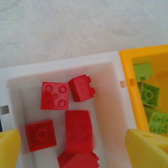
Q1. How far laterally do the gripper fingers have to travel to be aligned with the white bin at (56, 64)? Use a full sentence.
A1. Measured sideways from the fingers, the position of the white bin at (56, 64) is 0.014 meters to the left.

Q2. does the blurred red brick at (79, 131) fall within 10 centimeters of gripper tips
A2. yes

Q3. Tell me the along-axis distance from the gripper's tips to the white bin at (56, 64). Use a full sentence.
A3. To be level with the white bin at (56, 64), the gripper must still advance 0.053 meters.

